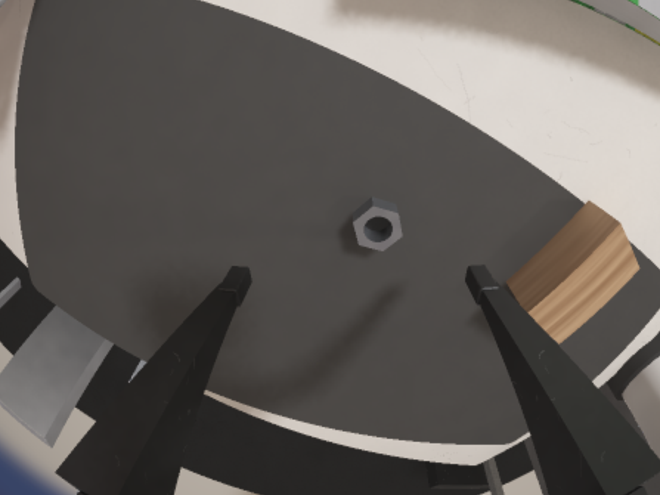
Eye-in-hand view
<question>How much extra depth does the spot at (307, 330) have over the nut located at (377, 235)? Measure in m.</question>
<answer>0.041 metres</answer>
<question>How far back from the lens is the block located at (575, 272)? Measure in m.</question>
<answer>0.118 metres</answer>
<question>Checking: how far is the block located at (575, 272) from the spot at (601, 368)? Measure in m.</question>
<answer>0.201 metres</answer>
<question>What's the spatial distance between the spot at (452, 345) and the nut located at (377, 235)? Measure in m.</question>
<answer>0.097 metres</answer>
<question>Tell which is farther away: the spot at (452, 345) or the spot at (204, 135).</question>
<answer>the spot at (452, 345)</answer>
